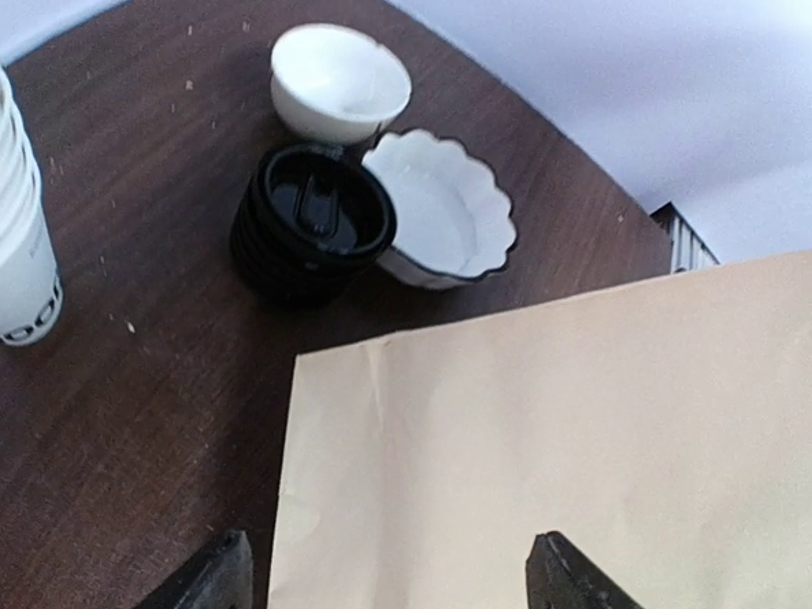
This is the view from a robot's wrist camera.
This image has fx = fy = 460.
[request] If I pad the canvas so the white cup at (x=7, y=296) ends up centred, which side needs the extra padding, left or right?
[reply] left
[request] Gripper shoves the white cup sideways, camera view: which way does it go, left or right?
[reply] left
